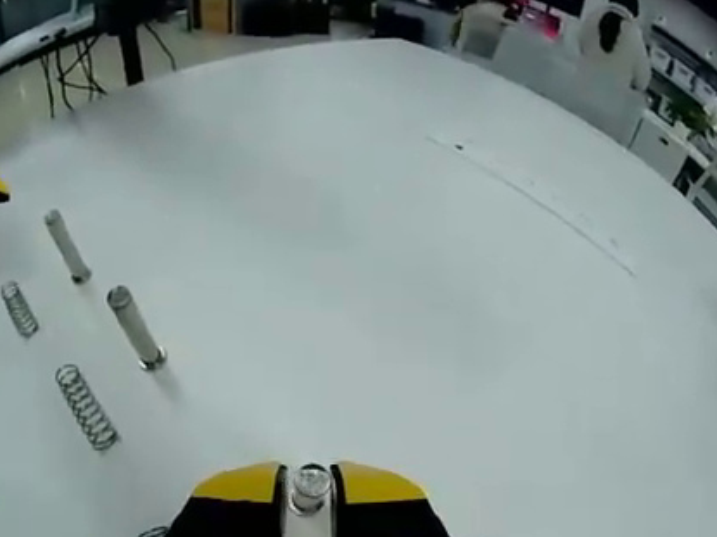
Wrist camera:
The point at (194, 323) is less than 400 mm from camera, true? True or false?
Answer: True.
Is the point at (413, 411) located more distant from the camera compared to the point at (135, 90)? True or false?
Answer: False.
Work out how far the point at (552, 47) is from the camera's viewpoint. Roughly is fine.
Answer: 793 mm.
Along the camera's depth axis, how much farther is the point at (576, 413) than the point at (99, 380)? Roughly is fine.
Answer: 38 mm.
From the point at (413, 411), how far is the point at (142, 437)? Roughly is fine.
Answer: 142 mm.
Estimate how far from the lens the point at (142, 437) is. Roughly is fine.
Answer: 144 mm.
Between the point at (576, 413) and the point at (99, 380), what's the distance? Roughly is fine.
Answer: 293 mm.
